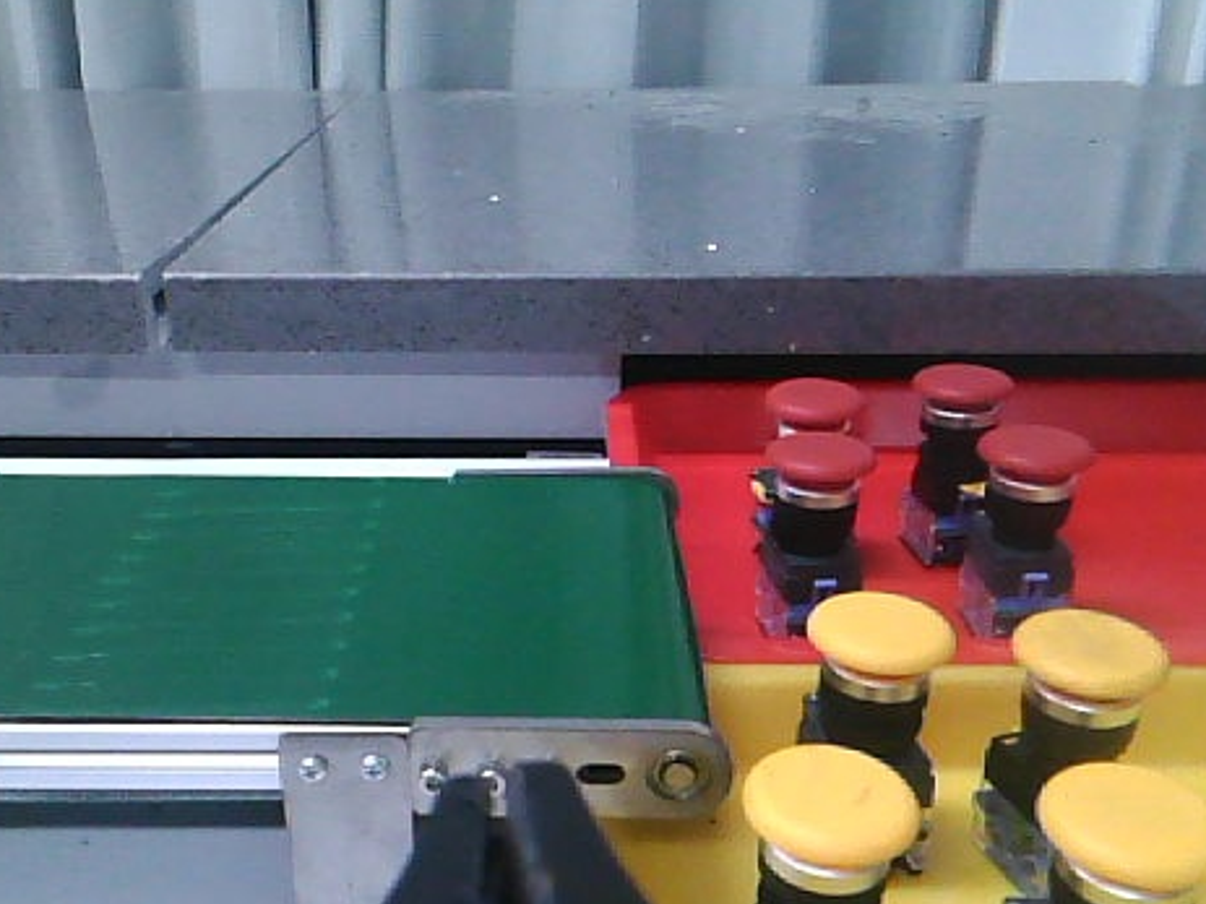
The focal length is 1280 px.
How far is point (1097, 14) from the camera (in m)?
1.07
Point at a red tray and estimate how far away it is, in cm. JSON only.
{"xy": [1202, 530], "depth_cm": 55.1}
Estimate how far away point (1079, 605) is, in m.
0.50
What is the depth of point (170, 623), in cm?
37.4
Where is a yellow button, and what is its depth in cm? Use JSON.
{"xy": [827, 803], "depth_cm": 28.4}
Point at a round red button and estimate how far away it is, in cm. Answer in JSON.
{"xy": [813, 459], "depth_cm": 44.5}
